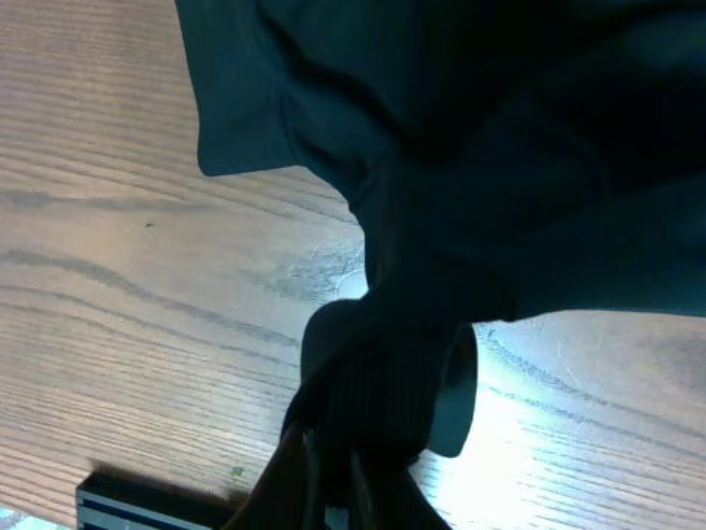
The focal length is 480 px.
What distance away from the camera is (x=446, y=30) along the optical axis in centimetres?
23.0

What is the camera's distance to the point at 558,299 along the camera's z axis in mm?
238

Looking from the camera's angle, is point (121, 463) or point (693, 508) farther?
point (121, 463)

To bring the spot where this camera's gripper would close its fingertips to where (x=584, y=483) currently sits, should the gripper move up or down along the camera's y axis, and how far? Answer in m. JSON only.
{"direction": "down", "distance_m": 0.091}

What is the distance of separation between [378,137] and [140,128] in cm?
14.4

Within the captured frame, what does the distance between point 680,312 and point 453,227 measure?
12.1 cm

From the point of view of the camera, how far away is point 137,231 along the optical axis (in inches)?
11.53

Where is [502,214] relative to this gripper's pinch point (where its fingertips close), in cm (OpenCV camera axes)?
(7.5, -5.8, 13.5)

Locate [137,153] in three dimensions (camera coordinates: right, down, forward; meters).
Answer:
(-0.130, -0.067, 0.282)

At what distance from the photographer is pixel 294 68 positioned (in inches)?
9.61

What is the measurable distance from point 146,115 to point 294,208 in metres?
0.104

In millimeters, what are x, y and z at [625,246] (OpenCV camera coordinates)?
(124, -8, 221)

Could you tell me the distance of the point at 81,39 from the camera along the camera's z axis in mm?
272

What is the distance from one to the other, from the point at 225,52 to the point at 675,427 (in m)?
0.313

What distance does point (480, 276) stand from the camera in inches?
9.06

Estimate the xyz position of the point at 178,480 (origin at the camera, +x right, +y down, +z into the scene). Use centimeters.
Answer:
(-12.2, 15.1, 32.9)

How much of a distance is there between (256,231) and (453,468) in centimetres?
18.4

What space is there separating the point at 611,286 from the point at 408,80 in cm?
13.9

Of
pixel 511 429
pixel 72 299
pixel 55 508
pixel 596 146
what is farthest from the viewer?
pixel 55 508

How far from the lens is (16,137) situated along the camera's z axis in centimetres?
29.4

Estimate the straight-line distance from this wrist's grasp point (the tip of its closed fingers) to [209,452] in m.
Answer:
0.260

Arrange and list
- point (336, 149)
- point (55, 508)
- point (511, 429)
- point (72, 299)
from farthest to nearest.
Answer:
1. point (55, 508)
2. point (72, 299)
3. point (511, 429)
4. point (336, 149)

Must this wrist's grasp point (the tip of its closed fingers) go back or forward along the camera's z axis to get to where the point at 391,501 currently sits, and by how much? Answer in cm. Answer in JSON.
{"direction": "back", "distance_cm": 3.3}

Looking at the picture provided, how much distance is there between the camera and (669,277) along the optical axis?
0.731 ft

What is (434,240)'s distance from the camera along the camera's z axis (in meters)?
0.231

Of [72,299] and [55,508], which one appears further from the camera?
[55,508]

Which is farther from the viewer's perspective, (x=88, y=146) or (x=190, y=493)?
(x=190, y=493)
